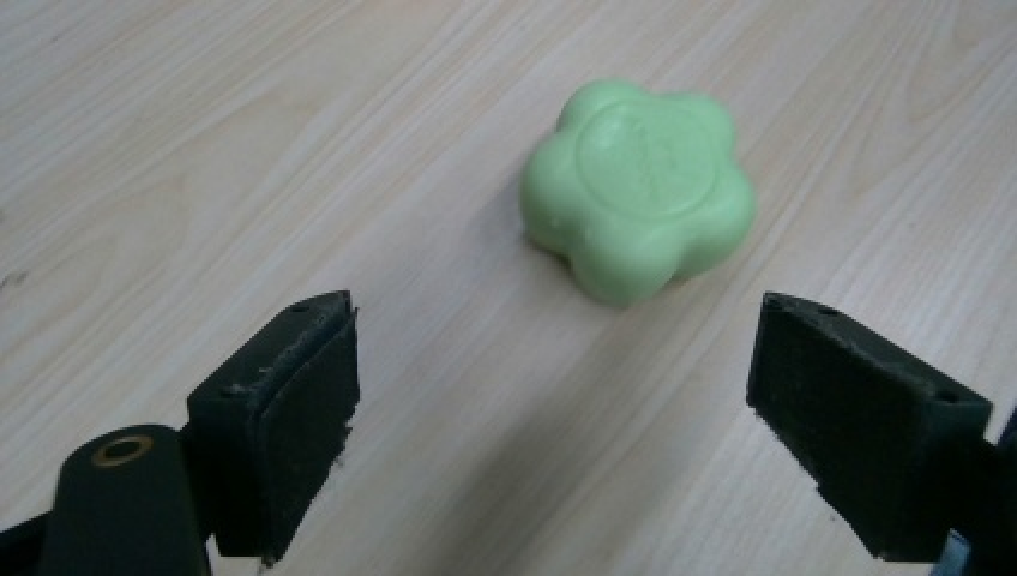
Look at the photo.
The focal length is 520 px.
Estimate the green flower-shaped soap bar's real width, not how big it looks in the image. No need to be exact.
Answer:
Close to 6 cm.
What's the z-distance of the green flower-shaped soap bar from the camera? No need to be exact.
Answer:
It's about 14 cm away.
